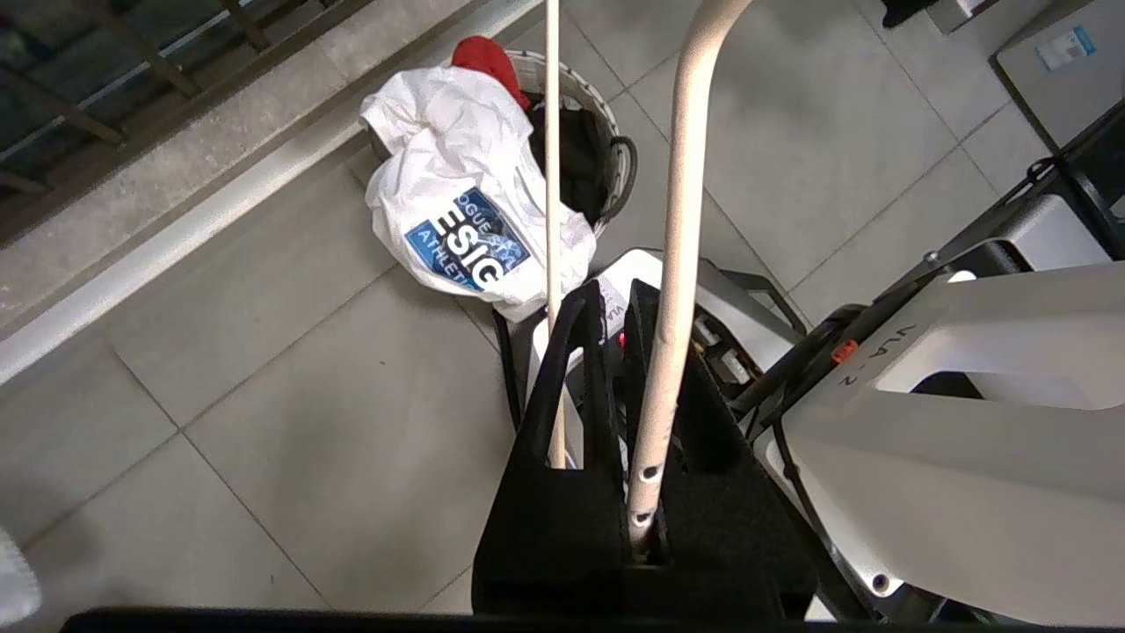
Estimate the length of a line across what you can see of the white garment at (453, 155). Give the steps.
True span ≈ 33.9 cm
Edge pixels: (448, 68), (461, 293)
Apparent span = √((461 - 448)² + (293 - 68)²) = 225 px
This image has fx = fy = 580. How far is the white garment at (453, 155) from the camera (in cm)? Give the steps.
Distance = focal length × true span / apparent span = 580 × 33.9 / 225 = 87.4 cm
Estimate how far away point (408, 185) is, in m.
0.850
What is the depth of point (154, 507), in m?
1.149
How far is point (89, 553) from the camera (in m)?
1.130
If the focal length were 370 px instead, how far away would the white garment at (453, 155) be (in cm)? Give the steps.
Distance = focal length × true span / apparent span = 370 × 33.9 / 225 = 55.7 cm
